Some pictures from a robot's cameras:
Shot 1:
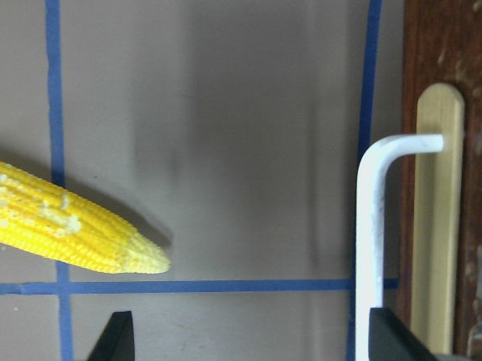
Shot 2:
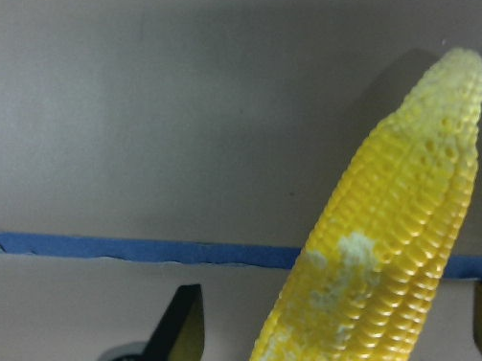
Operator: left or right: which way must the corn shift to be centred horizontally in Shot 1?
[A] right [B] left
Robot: [A]
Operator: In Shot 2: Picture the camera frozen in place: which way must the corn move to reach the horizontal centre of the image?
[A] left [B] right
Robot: [A]
